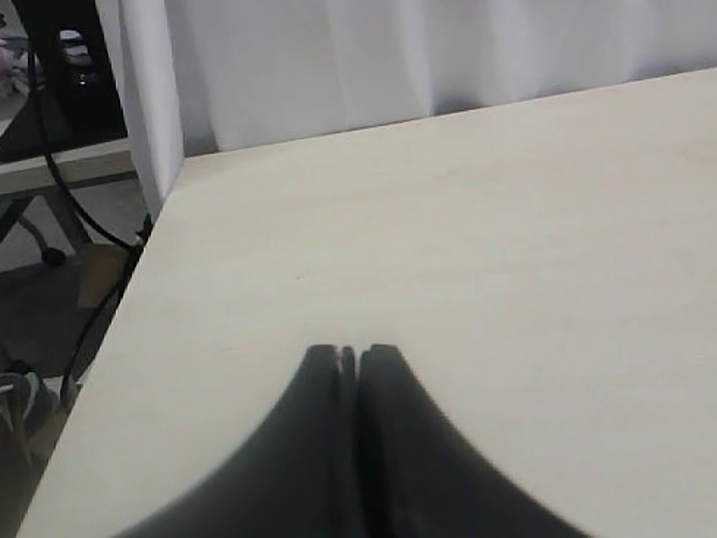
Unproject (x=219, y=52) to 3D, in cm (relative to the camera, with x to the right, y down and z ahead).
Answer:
(-12.2, -19.0, 62.7)

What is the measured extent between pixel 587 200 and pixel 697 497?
0.792ft

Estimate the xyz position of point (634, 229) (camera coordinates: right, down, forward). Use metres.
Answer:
(0.176, -0.025, 0.461)

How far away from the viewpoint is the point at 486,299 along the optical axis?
43.2cm

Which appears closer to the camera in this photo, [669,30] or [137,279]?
[137,279]

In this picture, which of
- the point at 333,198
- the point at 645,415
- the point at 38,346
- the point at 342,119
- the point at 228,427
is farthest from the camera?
the point at 38,346

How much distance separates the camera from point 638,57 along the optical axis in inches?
25.03

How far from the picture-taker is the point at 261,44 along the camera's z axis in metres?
0.622

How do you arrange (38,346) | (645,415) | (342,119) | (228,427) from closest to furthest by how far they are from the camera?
(645,415) → (228,427) → (342,119) → (38,346)

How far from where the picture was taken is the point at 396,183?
568 mm

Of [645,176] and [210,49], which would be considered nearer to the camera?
[645,176]

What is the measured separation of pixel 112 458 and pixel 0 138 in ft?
1.764

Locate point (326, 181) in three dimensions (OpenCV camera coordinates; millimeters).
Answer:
(-27, -73, 595)

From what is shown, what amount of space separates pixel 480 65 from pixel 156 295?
344 mm

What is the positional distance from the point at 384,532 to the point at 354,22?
58.6 centimetres

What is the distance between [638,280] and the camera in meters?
0.419

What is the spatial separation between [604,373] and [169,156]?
432 mm

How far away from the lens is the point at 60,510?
1.184ft

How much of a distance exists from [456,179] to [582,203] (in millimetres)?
101

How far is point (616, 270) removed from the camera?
0.430 metres

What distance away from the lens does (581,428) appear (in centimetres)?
34.3

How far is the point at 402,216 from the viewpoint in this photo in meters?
0.527

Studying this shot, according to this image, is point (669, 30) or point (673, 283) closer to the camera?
point (673, 283)
